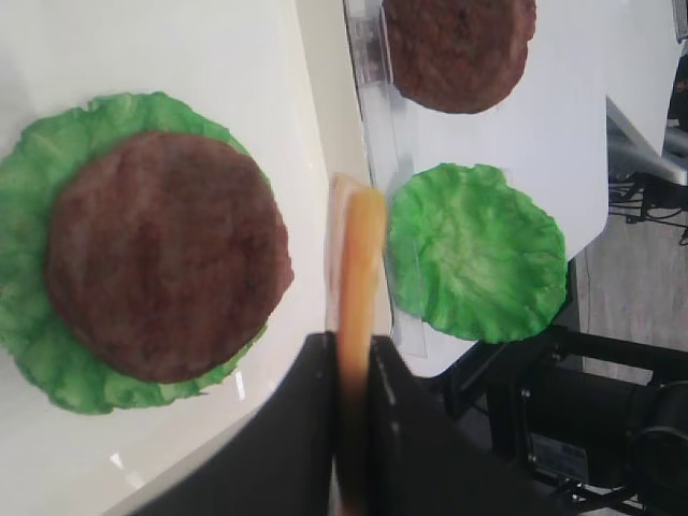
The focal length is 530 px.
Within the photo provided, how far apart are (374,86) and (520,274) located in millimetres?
142

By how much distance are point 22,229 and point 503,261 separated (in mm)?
247

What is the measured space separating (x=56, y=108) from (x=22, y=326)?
79mm

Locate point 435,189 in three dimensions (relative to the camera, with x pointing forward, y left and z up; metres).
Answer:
(0.327, -0.056, 0.028)

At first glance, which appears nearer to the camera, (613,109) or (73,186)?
(73,186)

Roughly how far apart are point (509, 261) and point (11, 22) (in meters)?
0.266

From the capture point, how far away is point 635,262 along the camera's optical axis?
332.4 centimetres

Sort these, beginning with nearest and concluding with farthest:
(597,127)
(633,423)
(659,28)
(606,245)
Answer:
(633,423)
(597,127)
(659,28)
(606,245)

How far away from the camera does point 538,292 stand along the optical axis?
0.309 meters

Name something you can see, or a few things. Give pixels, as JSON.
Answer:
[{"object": "cheese", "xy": [357, 259]}]

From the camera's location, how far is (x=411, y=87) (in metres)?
0.309

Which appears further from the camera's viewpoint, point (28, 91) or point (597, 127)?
point (597, 127)

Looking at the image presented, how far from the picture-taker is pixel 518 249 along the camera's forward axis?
0.308 m

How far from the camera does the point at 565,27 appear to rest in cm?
52.7

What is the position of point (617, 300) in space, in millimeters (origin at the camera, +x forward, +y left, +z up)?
(3172, -1626, -394)

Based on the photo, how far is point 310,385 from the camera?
92 millimetres

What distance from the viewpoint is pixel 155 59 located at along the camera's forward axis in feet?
0.723

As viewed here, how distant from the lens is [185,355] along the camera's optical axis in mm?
192
